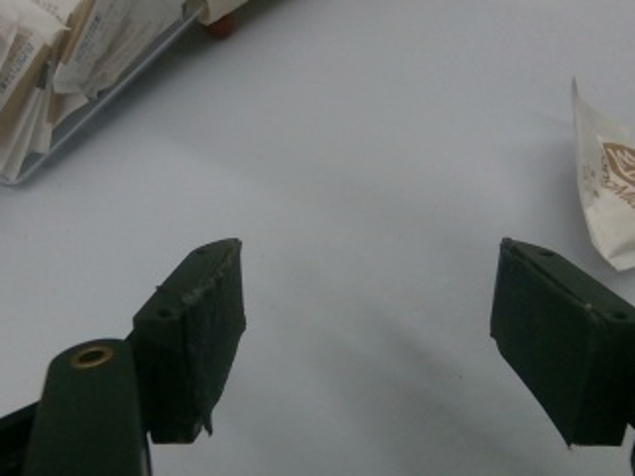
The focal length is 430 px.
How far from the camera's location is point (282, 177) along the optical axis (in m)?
0.17

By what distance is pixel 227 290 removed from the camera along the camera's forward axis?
0.09 m

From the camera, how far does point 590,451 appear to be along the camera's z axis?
112 millimetres

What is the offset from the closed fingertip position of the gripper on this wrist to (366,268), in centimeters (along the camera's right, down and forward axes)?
(0.5, 0.4, 3.4)

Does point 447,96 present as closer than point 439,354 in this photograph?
No

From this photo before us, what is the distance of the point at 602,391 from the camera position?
6.7 centimetres

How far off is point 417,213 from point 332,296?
0.05 metres

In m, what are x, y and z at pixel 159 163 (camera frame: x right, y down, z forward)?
(-0.065, -0.031, 0.179)

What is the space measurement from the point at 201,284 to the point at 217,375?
0.69 inches

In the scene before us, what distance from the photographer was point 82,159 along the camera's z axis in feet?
0.60

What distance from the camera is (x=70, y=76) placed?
0.17 meters

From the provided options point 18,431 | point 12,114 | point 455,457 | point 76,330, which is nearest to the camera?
point 18,431

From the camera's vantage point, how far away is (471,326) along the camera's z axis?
0.13 meters

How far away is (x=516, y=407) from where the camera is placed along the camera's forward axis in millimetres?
118

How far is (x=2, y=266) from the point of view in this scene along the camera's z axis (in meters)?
0.15

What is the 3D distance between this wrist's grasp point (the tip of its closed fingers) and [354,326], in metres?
0.03

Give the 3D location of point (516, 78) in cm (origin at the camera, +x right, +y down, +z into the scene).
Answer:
(9.3, -7.4, 19.7)

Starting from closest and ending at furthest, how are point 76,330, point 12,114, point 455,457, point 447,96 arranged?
point 455,457, point 76,330, point 12,114, point 447,96

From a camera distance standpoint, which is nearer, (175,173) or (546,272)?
(546,272)

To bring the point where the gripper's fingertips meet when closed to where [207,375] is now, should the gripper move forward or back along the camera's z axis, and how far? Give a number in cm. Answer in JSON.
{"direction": "back", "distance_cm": 3.8}

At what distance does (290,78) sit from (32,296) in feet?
0.46

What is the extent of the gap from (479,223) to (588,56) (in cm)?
12.1

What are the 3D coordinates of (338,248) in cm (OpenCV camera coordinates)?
(0.7, 0.4, 15.1)

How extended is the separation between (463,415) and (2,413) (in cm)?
13.2

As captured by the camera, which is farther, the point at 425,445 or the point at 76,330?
the point at 76,330

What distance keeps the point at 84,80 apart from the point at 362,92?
11.6 centimetres

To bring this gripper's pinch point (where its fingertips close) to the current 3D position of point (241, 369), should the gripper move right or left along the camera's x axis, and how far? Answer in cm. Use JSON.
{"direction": "left", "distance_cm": 3.5}
